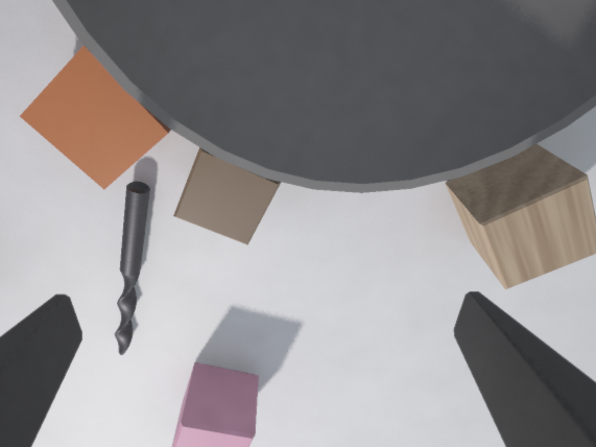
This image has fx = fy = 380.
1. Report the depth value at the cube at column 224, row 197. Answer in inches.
around 5.3 inches
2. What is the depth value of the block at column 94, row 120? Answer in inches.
around 4.6 inches
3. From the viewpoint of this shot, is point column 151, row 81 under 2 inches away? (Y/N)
N
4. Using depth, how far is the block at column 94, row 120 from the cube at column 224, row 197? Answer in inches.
around 1.8 inches
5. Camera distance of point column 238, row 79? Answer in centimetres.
around 12.2 centimetres
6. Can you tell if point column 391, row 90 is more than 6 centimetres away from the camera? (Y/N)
Y
